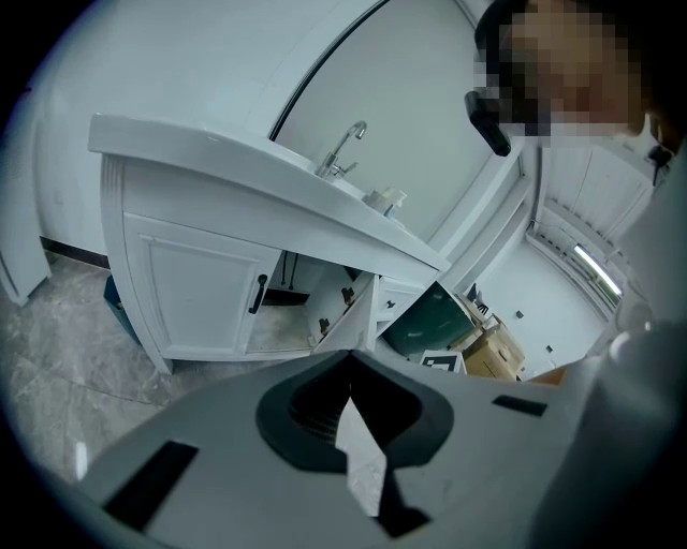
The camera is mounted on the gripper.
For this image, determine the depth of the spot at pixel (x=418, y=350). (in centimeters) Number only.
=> 108.2
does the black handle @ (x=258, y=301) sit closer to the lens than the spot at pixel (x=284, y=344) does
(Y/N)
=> Y.
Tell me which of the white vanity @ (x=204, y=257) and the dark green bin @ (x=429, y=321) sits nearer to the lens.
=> white vanity
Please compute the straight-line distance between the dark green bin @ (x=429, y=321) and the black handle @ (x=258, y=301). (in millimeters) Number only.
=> 958
